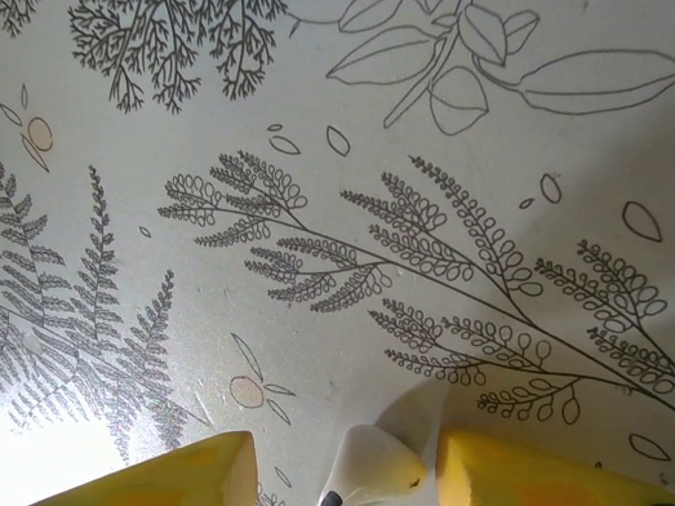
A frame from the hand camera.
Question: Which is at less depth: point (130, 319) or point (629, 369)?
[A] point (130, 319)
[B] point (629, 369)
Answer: [B]

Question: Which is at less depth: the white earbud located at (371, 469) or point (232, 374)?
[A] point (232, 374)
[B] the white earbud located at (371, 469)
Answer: [B]

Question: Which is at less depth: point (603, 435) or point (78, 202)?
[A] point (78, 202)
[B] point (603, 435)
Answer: [B]

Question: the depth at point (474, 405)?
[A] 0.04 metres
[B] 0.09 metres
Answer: [B]

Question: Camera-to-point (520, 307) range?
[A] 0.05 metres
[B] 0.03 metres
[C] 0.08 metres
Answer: [C]

